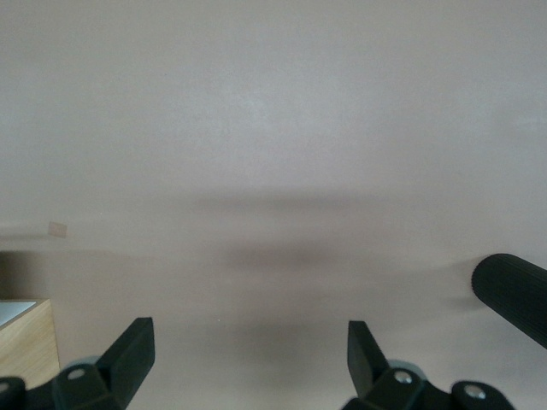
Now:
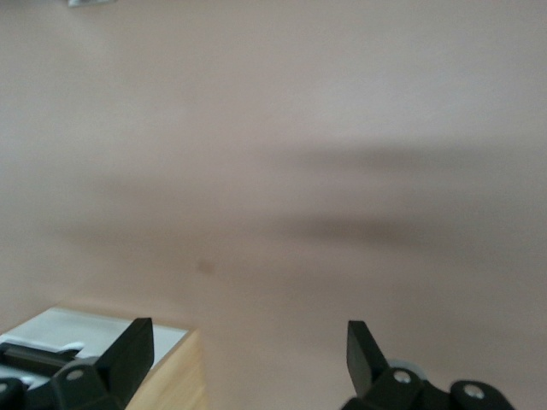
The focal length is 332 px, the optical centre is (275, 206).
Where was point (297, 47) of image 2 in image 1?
[143, 18]
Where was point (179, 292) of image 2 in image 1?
[25, 262]
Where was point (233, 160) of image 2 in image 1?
[84, 119]
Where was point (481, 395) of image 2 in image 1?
on the gripper
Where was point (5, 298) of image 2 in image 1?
out of view
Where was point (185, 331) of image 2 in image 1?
[32, 303]
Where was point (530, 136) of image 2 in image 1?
[322, 100]
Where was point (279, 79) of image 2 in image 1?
[128, 46]
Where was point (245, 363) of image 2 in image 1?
[104, 328]
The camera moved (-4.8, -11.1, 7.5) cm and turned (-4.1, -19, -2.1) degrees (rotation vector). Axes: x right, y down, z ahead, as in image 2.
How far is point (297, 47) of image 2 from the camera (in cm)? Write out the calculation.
Match in image 1: (143, 18)
Lens distortion: small
Corrected for the turn = (143, 18) rotated by (4.1, 19, 2.1) degrees = (264, -3)
Parallax in y = -3 - 47 = -50 px
Pixels from centre = -3 - 206 = -209 px
Depth = (focal length * move down - pixels from centre * move ahead) / parallax = (332 * (-11.1) - (-209) * 7.5) / (-50) = (-3685.2 - (-1567.5)) / (-50) = -2117.7 / (-50) = 42.4 cm
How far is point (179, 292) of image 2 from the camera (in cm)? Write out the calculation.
Match in image 1: (25, 262)
Lens distortion: small
Corrected for the turn = (25, 262) rotated by (4.1, 19, 2.1) degrees = (167, 225)
Parallax in y = 225 - 292 = -67 px
Pixels from centre = 225 - 206 = 19 px
Depth = (focal length * move down - pixels from centre * move ahead) / parallax = (332 * (-11.1) - 19 * 7.5) / (-67) = (-3685.2 - 142.5) / (-67) = -3827.7 / (-67) = 57.1 cm
